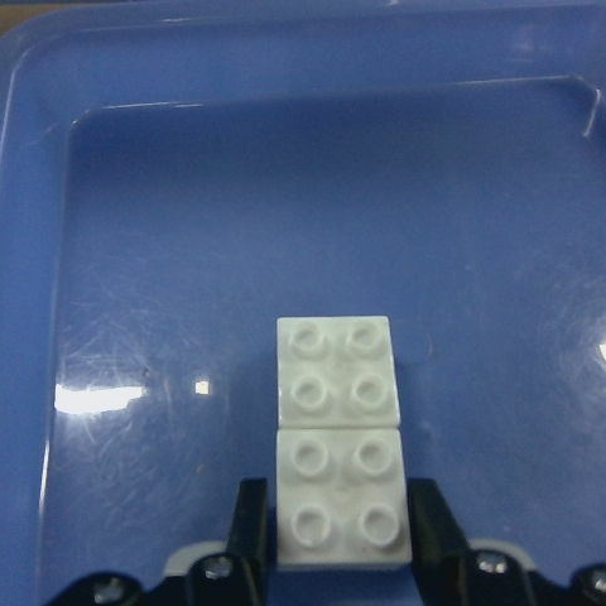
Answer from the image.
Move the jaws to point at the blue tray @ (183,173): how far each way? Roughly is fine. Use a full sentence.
In the plane at right angles to the fingers, the tool must move to align with the blue tray by 5 cm left and 10 cm up.
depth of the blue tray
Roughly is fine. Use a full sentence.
In this image, the depth of the blue tray is roughly 22 cm.
